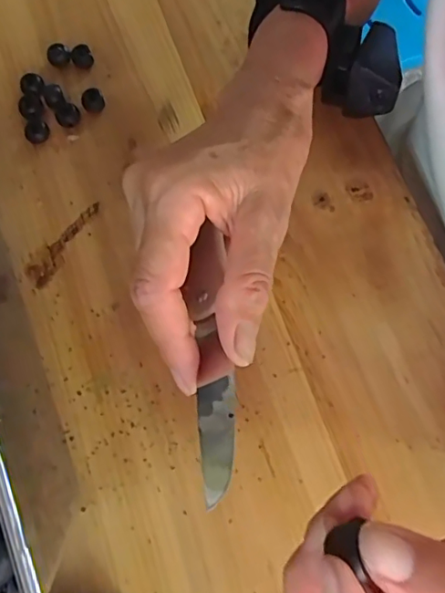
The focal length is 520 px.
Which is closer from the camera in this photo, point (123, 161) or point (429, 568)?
point (429, 568)

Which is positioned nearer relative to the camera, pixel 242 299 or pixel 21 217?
pixel 242 299

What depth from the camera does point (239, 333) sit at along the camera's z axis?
205 mm

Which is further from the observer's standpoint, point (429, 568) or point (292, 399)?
point (292, 399)

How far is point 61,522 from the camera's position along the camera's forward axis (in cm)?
29.6

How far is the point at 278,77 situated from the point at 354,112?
0.072 m

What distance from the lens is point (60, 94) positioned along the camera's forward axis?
324mm

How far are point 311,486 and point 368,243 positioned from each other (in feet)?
0.480

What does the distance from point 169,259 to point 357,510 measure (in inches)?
4.24

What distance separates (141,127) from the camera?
1.086 feet

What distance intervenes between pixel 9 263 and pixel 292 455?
0.204 meters

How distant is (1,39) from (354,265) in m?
0.304

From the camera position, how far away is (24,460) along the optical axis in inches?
11.64

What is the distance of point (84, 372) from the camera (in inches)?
12.26

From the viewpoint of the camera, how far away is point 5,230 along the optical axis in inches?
12.57

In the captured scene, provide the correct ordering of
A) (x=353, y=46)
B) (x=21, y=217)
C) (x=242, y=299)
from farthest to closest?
(x=21, y=217) → (x=353, y=46) → (x=242, y=299)

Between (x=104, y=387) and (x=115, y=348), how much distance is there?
0.023 m

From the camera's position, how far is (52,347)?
1.025 ft

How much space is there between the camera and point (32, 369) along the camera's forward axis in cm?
30.9

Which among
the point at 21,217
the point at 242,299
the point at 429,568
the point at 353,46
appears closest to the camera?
the point at 429,568

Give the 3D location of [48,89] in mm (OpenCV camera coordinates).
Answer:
(-116, -138, 322)

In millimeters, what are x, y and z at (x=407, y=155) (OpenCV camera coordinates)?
(144, -112, 400)

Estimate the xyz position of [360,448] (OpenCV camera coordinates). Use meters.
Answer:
(0.077, 0.082, 0.310)
